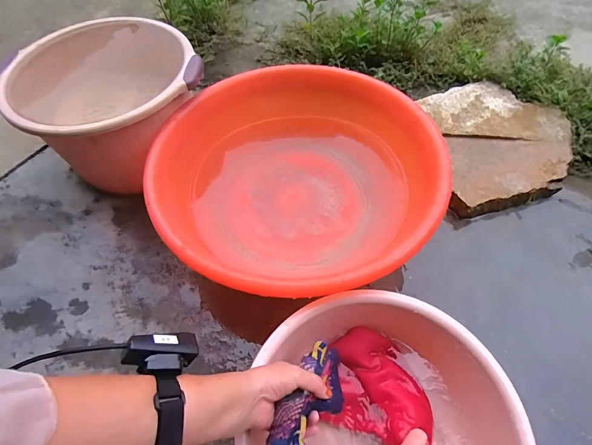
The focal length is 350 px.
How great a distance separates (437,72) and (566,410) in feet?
2.87

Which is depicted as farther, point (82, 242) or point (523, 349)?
point (82, 242)

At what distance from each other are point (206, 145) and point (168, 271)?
10.81 inches

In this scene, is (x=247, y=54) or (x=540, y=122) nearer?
(x=540, y=122)

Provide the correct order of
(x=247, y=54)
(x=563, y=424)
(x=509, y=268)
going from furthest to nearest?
(x=247, y=54) → (x=509, y=268) → (x=563, y=424)

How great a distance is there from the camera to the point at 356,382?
0.54 m

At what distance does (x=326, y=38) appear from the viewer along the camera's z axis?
42.83 inches

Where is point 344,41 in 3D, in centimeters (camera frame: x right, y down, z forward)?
(14.3, -53.1, 102.3)

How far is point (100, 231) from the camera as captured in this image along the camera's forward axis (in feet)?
2.43

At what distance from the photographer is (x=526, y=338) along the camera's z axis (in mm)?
606

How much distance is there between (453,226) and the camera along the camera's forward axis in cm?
74.4

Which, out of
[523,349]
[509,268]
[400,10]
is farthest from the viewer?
[400,10]

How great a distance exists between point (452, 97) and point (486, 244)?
1.348 ft

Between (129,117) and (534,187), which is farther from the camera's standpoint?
(534,187)

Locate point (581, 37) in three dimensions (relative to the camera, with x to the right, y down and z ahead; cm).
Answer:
(94.3, -60.9, 114.9)

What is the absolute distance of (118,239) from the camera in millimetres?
725

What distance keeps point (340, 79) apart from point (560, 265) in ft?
1.93

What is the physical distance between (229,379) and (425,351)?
12.61 inches

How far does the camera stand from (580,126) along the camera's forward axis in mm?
867

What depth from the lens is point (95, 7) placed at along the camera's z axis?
4.506ft

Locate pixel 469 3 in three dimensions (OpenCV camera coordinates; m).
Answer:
(0.636, -0.803, 1.276)

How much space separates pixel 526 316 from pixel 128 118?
80.4 cm

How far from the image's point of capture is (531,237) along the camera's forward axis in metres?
0.74
